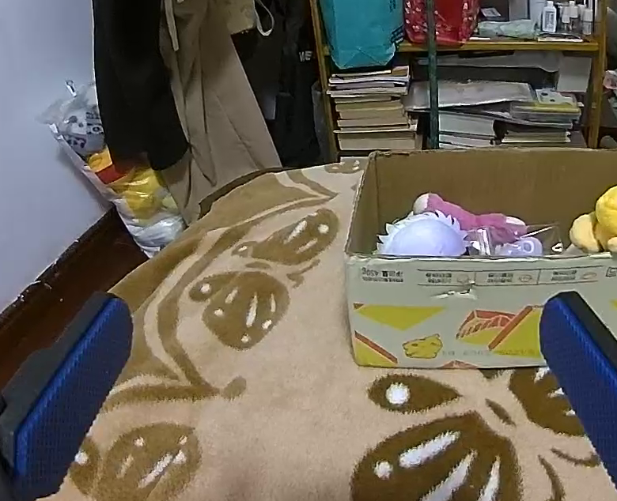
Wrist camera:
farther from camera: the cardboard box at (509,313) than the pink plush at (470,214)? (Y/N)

N

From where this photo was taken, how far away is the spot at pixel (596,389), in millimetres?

80 millimetres

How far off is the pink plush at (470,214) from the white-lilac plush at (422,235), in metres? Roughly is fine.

0.07 metres

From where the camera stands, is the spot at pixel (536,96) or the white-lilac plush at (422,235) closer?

the white-lilac plush at (422,235)

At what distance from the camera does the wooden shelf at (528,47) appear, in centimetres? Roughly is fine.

95 centimetres

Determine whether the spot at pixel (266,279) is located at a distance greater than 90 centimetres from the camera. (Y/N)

N

